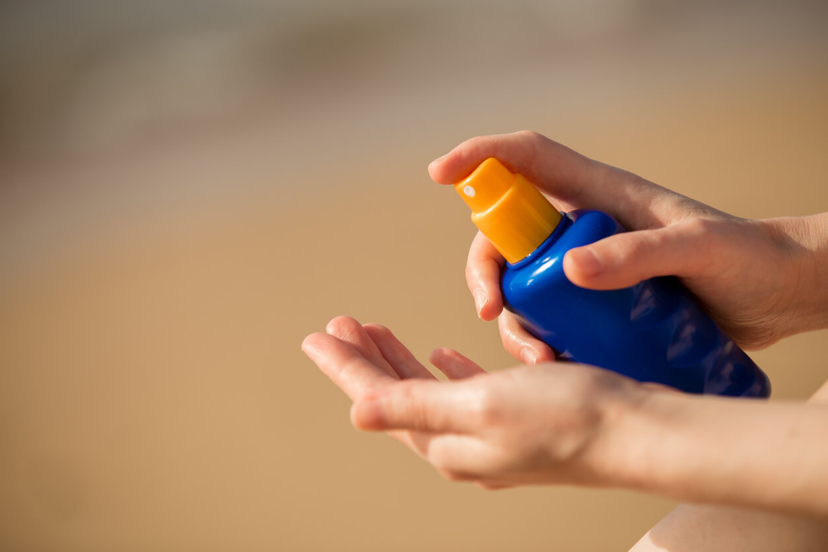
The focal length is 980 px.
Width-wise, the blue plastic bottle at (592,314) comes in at 6 cm.
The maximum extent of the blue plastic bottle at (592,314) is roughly 17 cm.
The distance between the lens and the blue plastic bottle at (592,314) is 43 cm.
